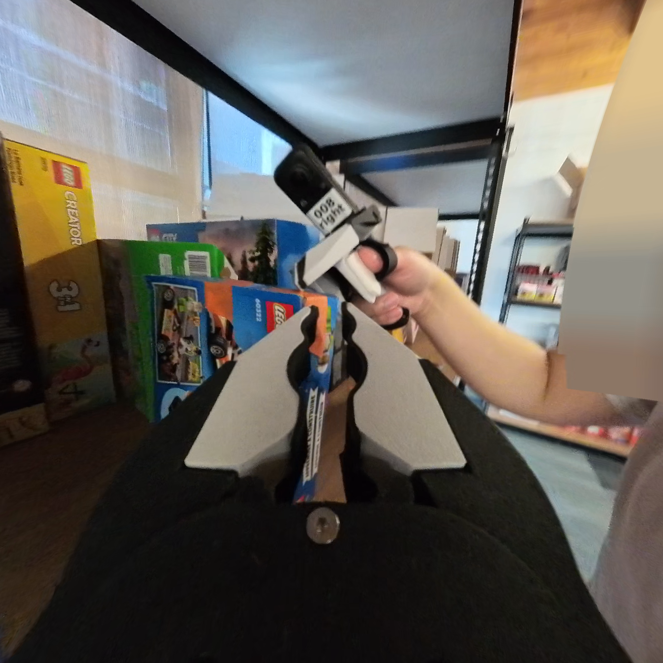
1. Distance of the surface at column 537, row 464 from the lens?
Approximately 2.09 m
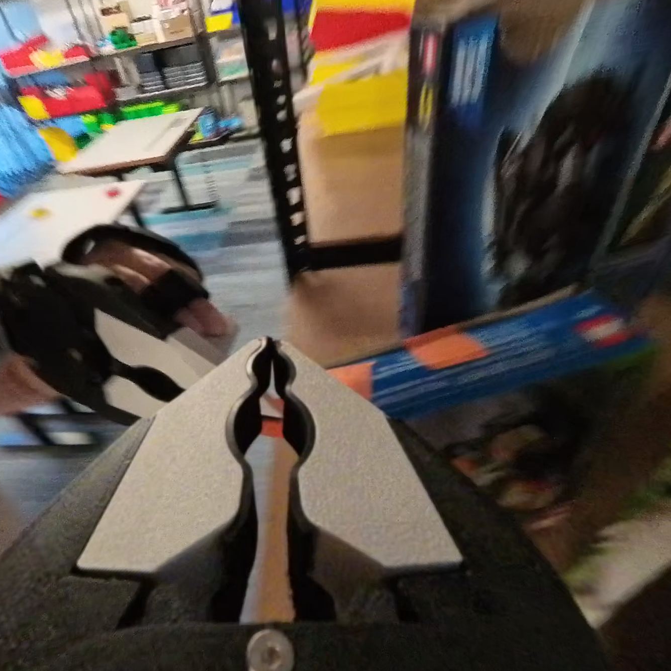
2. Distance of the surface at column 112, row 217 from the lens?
Approximately 1.96 m
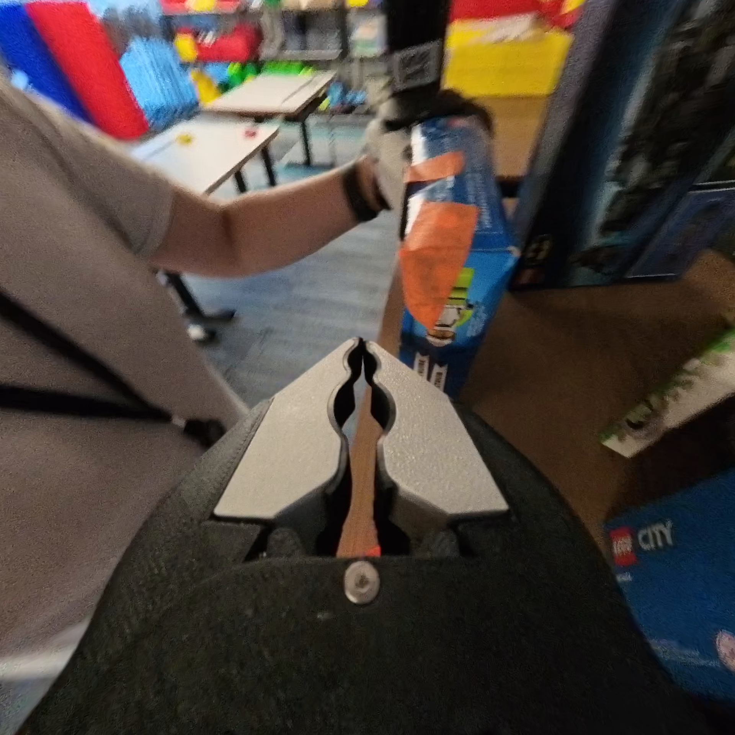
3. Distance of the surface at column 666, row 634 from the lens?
Approximately 0.14 m
